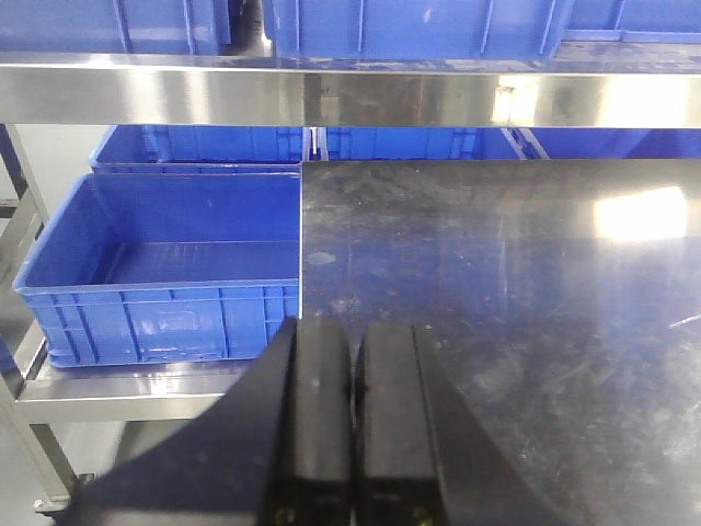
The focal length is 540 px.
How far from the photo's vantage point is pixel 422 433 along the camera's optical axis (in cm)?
8.1

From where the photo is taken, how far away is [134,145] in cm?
122.6

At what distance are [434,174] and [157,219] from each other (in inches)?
27.58

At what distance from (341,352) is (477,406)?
263 millimetres

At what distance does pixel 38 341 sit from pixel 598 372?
32.18 inches

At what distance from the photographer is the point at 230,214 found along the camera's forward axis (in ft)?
3.610

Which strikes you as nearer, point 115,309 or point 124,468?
point 124,468

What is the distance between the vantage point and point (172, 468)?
0.215 feet

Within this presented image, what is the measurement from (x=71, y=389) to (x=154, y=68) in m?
0.535

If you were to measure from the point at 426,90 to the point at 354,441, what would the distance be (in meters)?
0.494

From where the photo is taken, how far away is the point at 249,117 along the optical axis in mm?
542

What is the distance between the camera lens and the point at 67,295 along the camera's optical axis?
2.447 ft

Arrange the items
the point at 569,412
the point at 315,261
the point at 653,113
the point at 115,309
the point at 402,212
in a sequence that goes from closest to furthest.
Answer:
1. the point at 569,412
2. the point at 315,261
3. the point at 402,212
4. the point at 653,113
5. the point at 115,309

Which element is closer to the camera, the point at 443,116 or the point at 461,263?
the point at 461,263

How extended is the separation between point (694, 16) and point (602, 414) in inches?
19.69

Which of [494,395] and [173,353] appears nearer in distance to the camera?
[494,395]

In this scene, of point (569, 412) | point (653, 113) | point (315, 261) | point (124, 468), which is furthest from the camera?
point (653, 113)

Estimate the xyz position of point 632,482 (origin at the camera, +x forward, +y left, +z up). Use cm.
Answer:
(30.4, -16.4, -13.6)

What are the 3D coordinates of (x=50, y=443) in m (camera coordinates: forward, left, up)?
(0.888, 0.467, -0.332)

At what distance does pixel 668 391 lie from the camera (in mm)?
357

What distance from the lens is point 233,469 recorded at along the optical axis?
6.6 cm

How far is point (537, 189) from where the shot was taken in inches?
21.82

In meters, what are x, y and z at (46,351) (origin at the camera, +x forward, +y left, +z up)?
(0.854, 0.456, -0.176)
